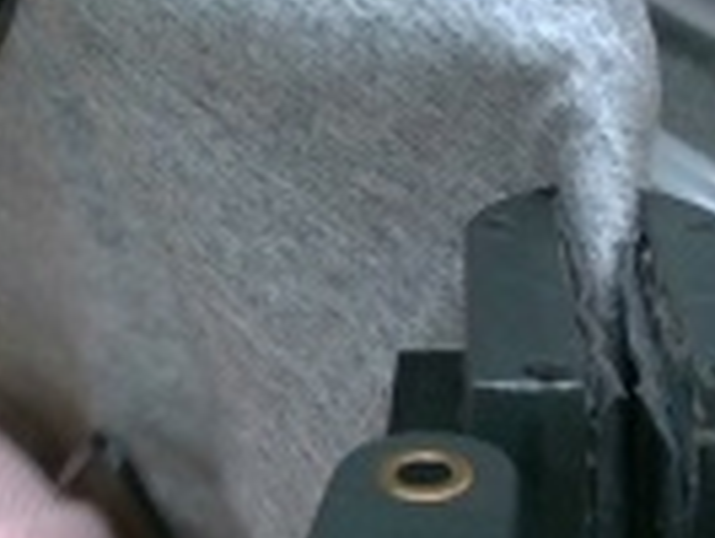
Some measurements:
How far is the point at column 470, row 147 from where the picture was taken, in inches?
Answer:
About 4.3 inches.
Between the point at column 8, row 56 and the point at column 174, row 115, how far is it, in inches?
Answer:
About 1.3 inches.
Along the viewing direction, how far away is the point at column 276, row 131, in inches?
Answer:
About 4.8 inches.
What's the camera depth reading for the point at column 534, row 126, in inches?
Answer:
About 4.1 inches.
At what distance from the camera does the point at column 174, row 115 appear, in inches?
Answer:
About 5.2 inches.
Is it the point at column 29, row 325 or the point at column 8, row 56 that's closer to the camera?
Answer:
The point at column 8, row 56.
